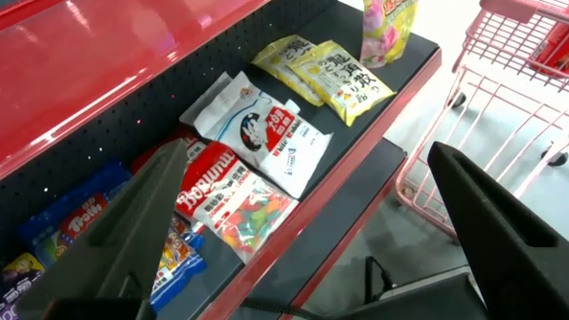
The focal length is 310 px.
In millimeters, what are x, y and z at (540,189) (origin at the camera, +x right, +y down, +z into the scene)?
(872, 99, 1045)

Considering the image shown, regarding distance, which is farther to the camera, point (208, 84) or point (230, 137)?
point (208, 84)

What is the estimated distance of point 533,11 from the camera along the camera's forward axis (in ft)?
1.431

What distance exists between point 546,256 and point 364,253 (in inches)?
36.67

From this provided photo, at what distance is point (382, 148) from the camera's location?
101.7 centimetres

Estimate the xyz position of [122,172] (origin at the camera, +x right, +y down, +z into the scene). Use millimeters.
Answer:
(-262, 21, 505)

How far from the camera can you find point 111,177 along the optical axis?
49.6 centimetres

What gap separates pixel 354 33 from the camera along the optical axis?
719 millimetres

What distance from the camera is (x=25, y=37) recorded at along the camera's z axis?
0.331ft

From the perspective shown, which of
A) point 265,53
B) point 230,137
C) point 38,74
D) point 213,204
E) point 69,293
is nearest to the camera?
point 69,293

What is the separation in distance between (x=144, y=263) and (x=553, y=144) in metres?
1.404

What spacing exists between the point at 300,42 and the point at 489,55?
0.366 m

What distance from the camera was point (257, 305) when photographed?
779mm

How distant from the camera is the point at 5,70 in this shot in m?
0.100

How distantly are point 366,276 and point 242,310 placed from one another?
356 mm

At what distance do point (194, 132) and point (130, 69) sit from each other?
0.447 metres

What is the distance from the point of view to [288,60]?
65.2cm

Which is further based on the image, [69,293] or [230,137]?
[230,137]

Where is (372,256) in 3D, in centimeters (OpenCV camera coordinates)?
(26.8, 29.5, 94.5)

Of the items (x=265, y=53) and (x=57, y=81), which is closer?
(x=57, y=81)

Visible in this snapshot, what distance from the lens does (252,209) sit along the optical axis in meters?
0.480

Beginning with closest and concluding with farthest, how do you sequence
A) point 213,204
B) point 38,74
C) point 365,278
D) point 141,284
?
point 141,284 → point 38,74 → point 213,204 → point 365,278

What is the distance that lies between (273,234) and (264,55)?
0.391 meters
